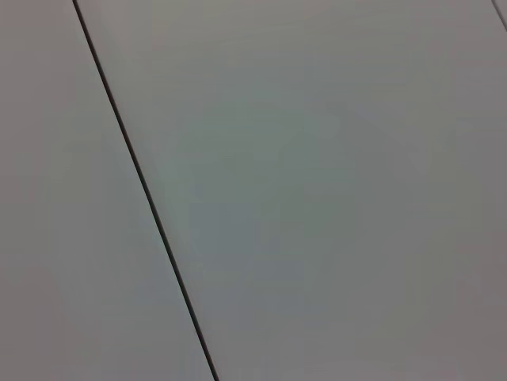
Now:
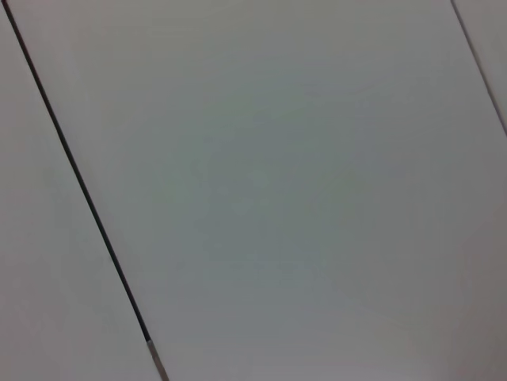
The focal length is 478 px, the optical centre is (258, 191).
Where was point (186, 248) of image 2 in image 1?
[269, 323]
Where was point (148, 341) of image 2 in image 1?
out of view
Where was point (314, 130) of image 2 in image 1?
[396, 203]
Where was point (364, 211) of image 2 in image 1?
[450, 287]
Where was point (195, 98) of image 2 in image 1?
[278, 174]
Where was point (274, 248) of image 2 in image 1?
[357, 325]
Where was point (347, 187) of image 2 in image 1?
[431, 262]
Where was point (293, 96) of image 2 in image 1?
[374, 170]
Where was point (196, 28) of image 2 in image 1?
[280, 108]
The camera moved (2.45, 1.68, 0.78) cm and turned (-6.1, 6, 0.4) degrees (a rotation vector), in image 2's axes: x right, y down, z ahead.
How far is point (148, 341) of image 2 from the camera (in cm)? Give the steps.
In image 1: out of view, so can't triangulate
Depth ≈ 35.0 cm
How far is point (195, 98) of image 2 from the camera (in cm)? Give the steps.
In image 1: (278, 174)
Lens distortion: small
With the camera's turn undone = (278, 174) rotated by (6.1, -6, -0.4) degrees = (227, 123)
Shift in x = 227 - 195 = 32 px
Pixels from centre = 227 - 258 = -31 px
Depth = (focal length × move right - pixels from centre × move ahead) / shift = (478 × 2.45 - (-31) × 0.78) / 32 = (1171.1 - (-24.18)) / 32 = 1195.28 / 32 = 37.4 cm
